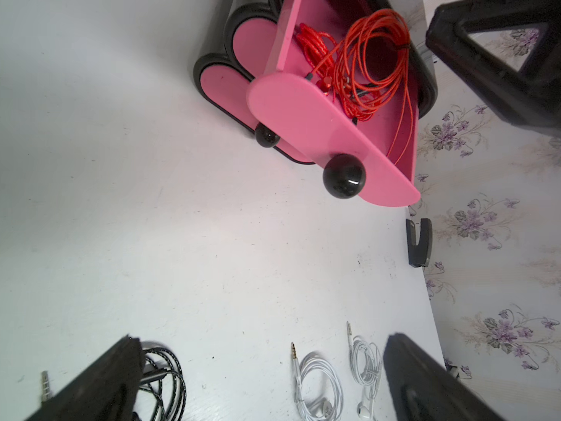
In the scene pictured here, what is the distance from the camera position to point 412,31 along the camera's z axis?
0.732 ft

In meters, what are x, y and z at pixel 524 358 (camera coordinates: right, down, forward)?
(0.519, 0.296, 0.590)

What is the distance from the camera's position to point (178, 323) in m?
0.22

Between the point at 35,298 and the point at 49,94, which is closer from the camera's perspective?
the point at 35,298

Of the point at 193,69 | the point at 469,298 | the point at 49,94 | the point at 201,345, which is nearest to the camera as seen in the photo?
the point at 49,94

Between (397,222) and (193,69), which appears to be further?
(397,222)

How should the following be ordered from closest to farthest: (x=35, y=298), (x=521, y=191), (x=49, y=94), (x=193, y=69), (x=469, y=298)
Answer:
(x=35, y=298), (x=49, y=94), (x=193, y=69), (x=521, y=191), (x=469, y=298)

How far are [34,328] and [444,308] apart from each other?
79.7 centimetres

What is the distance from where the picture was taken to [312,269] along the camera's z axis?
1.184 ft

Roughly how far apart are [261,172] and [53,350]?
0.798 feet

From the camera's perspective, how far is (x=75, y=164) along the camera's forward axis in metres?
0.19

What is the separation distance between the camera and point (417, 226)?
0.63 meters

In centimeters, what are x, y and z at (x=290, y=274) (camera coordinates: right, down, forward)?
(1.1, 7.5, 32.8)

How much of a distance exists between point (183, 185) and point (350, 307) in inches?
11.91

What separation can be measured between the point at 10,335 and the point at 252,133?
0.27 metres

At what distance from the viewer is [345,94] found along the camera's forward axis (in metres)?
0.20

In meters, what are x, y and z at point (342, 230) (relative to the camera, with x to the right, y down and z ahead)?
(0.101, 0.030, 0.433)

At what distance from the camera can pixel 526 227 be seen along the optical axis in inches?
22.91

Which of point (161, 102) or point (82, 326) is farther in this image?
point (161, 102)

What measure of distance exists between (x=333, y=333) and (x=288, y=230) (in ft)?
0.49

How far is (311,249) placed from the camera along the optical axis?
0.37 meters

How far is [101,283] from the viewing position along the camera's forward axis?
18.7cm

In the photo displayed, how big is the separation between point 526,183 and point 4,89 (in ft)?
2.72
